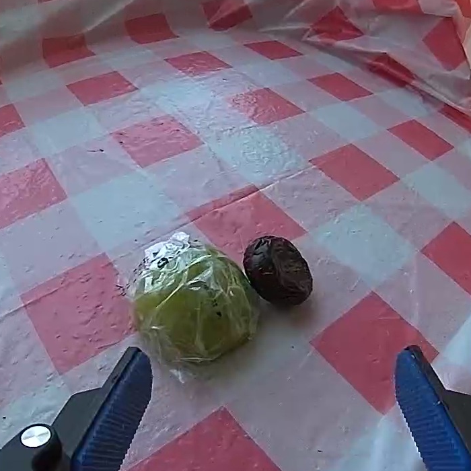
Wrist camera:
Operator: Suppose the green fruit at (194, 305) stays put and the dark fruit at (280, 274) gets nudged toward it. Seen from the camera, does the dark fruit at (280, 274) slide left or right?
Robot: left
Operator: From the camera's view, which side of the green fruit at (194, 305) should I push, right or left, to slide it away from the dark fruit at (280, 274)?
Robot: right
